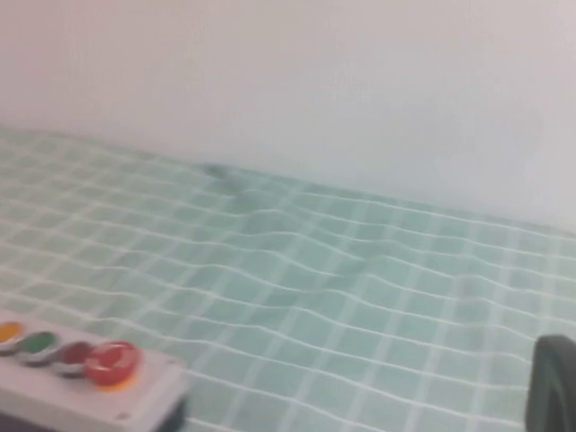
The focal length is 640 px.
<question>how wide the glowing button switch at pixel (111, 365) is?
[A] 3 cm
[B] 6 cm</question>
<answer>[A]</answer>
<question>please estimate depth for the glowing button switch at pixel (111, 365)
[A] 46 cm
[B] 28 cm</question>
<answer>[A]</answer>
